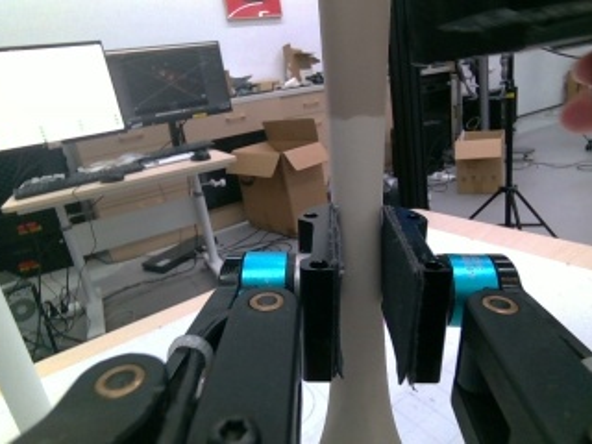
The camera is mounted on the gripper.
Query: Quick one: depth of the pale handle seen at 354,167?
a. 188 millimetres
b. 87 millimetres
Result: b.
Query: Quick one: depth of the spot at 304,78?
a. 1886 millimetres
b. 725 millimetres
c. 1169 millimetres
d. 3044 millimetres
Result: d.
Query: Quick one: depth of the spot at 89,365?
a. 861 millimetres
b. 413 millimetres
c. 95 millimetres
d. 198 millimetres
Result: b.
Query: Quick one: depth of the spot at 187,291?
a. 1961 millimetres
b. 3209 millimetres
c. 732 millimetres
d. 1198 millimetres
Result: a.
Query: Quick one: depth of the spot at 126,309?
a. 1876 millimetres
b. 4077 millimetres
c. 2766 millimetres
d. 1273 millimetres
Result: a.
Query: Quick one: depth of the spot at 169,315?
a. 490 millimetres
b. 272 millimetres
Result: a.
